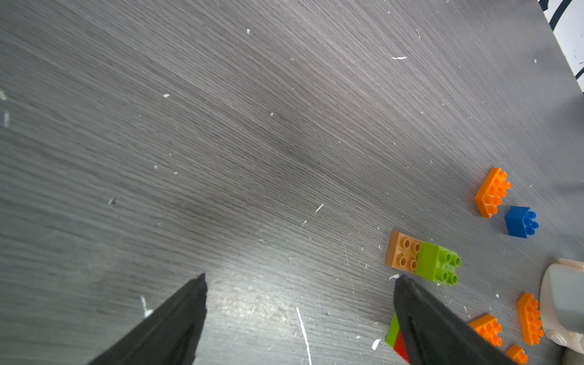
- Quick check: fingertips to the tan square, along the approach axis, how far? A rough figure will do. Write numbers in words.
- eight centimetres
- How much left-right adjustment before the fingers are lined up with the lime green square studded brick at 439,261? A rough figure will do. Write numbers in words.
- right: fourteen centimetres
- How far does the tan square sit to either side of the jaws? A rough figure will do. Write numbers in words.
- right: ten centimetres
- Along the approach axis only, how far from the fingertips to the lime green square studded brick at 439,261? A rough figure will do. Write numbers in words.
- eight centimetres
